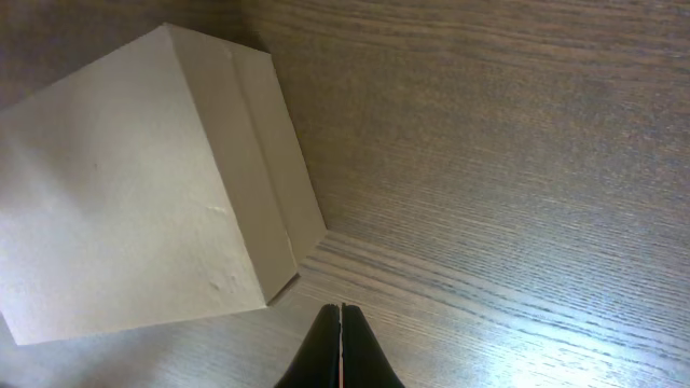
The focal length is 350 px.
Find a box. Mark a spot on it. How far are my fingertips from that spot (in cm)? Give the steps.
Where the fingertips would meet: at (341, 321), depth ≈ 9.5 cm
Box: at (162, 222), depth ≈ 17.1 cm
Ahead = object depth - fingertip depth = 17.1 - 9.5 = 7.6 cm
Right of the fingertips ≈ -8.8 cm
Down from the fingertips ≈ -2.0 cm
Distance = √(ahead² + right² + down²) = √(7.6² + (-8.8)² + (-2.0)²) = 11.8 cm
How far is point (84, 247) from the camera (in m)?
0.189
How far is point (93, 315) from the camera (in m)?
0.202
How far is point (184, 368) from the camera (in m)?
0.336
